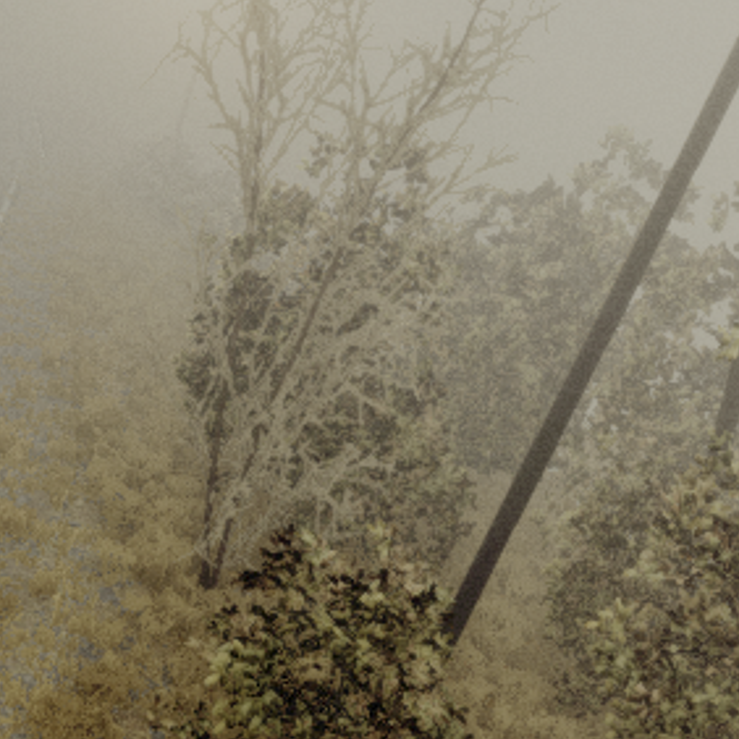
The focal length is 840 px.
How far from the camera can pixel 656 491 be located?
9.72 m

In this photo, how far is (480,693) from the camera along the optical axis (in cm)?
976

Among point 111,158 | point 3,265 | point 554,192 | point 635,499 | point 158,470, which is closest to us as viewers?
point 635,499

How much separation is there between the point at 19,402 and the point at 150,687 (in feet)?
24.9

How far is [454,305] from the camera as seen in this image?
17104 millimetres

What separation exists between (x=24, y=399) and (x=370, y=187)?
869cm

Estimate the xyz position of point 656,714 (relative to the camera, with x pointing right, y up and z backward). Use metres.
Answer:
(2.45, -2.94, -6.69)

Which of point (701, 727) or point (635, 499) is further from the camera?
point (635, 499)

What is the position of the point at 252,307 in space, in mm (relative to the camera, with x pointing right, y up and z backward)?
(-1691, 849, -12906)

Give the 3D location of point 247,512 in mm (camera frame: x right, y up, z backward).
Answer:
(-1881, -2317, -13271)

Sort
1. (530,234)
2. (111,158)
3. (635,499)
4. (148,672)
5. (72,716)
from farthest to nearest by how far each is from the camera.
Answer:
(111,158)
(530,234)
(635,499)
(148,672)
(72,716)

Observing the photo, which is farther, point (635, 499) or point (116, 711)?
point (635, 499)

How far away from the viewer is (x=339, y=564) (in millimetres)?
7249

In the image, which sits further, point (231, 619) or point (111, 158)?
point (111, 158)

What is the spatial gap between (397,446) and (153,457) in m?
3.88

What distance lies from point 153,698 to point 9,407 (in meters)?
7.72

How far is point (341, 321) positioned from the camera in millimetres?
10706

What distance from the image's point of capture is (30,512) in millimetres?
10755

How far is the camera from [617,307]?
9.14 meters

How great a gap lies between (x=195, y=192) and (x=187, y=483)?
27219mm

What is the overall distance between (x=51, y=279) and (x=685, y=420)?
16.5 metres

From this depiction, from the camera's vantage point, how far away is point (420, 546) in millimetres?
14032
